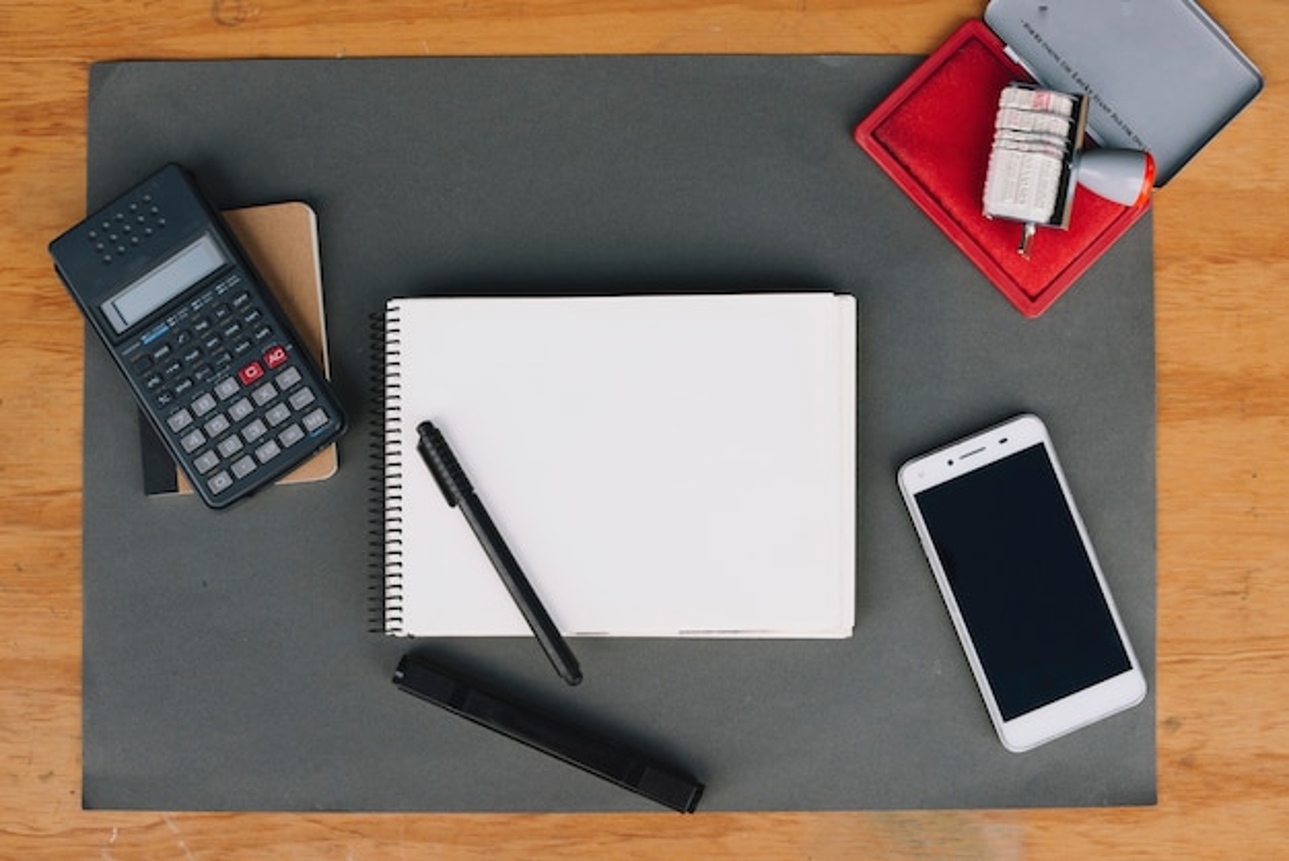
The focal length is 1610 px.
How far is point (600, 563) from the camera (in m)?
0.713
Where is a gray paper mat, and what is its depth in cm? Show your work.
Pixel: (587, 215)
Endpoints: (85, 454), (1147, 429)
Size in pixels = sqrt((1147 - 85)^2 + (454 - 429)^2) = 1062 px
True size: about 48.0 cm
Depth = focal length * true size / size in pixels = 1610 * 48.0 / 1062 = 72.8 cm
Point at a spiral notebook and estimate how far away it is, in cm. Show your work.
Pixel: (626, 462)
Endpoints: (384, 462), (853, 466)
Size in pixels = sqrt((853 - 384)^2 + (466 - 462)^2) = 469 px
True size: about 20.8 cm
Depth = focal length * true size / size in pixels = 1610 * 20.8 / 469 = 71.4 cm
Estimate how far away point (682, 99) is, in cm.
72.5
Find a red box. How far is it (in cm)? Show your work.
Pixel: (958, 165)
Endpoints: (911, 77), (1067, 287)
Size in pixels = sqrt((1067 - 911)^2 + (287 - 77)^2) = 262 px
True size: about 11.7 cm
Depth = focal length * true size / size in pixels = 1610 * 11.7 / 262 = 71.9 cm
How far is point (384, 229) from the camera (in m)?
0.727
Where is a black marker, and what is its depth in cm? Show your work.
Pixel: (550, 734)
Endpoints: (398, 668), (699, 796)
Size in pixels = sqrt((699 - 398)^2 + (796 - 668)^2) = 327 px
True size: about 14.5 cm
Depth = focal length * true size / size in pixels = 1610 * 14.5 / 327 = 71.4 cm
